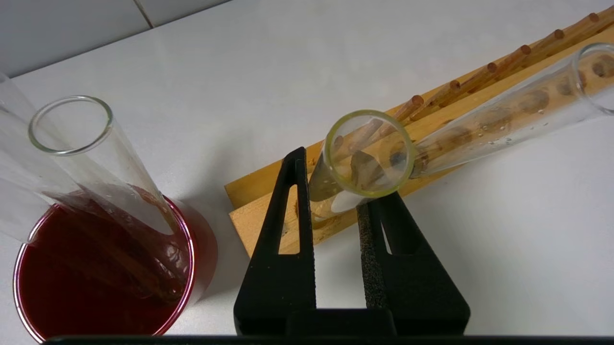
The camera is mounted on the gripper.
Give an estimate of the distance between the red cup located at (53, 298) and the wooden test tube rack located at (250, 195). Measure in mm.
123
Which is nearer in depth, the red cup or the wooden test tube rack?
red cup
